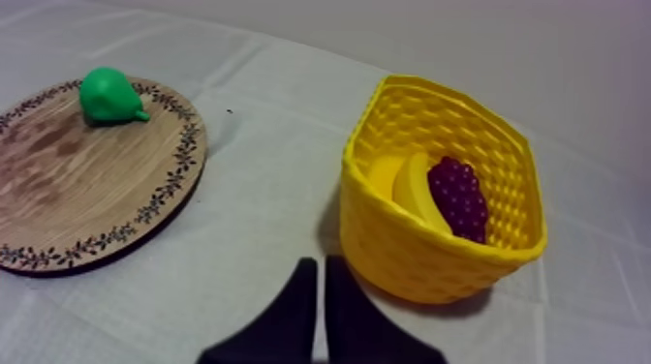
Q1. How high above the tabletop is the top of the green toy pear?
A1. Its top is 5.4 centimetres up.

